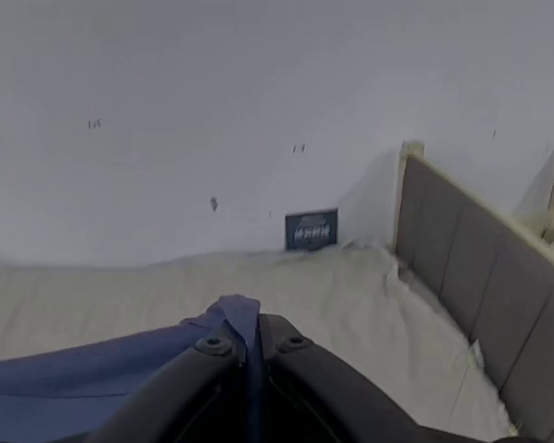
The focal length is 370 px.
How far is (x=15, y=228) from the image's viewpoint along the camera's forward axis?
3.487 ft

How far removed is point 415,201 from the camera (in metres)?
0.994

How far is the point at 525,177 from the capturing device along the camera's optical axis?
126.8cm

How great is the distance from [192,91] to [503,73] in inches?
41.21

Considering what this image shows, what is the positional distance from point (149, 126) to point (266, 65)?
0.374m

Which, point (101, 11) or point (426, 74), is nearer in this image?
point (101, 11)

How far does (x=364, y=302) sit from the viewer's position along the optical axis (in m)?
0.921

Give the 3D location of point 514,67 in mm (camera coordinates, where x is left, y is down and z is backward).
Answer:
(-854, -506, -1057)

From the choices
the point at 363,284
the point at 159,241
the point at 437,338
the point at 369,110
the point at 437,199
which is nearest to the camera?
the point at 437,338

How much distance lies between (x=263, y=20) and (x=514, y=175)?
110.3 cm

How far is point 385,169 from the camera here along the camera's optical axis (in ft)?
3.790

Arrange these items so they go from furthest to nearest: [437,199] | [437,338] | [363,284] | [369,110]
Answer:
1. [369,110]
2. [363,284]
3. [437,199]
4. [437,338]

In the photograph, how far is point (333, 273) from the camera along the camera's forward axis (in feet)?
3.457

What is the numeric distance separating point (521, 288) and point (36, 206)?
51.63 inches

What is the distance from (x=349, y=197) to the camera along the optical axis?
118.0 centimetres

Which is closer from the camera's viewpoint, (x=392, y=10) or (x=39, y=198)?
(x=392, y=10)

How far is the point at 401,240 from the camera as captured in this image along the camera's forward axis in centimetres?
108.2

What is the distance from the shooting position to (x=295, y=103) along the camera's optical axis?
3.342 feet

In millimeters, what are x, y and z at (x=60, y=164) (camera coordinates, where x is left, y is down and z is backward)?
(661, -156, -991)

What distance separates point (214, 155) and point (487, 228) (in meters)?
0.747

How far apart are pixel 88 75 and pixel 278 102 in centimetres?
55.7

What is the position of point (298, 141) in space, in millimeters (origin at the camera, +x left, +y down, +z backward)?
(-63, -234, -1073)

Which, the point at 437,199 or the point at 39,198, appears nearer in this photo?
the point at 437,199
